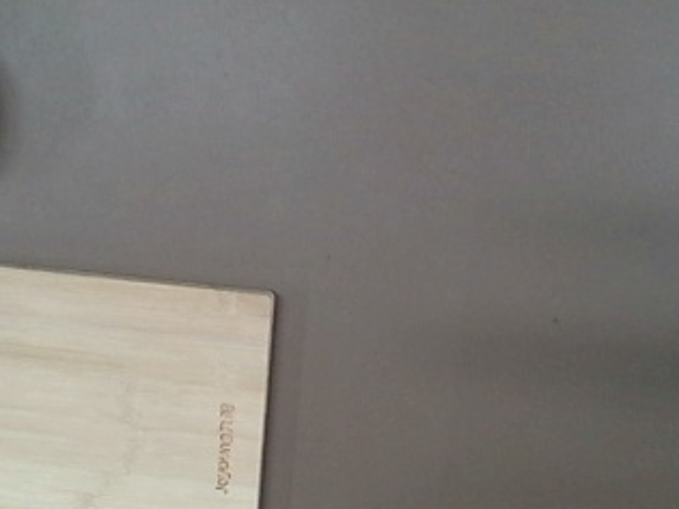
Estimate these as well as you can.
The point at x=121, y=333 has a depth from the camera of 60.5 cm.
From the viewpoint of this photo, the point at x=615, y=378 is 60.2 cm away.
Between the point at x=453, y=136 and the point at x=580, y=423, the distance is 22.8 cm.
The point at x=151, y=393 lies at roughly 61.1 cm from the camera.
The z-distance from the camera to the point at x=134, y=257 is 60.9 cm.
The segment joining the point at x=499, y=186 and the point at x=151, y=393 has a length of 29.1 cm.
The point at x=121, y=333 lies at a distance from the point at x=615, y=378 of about 35.8 cm.
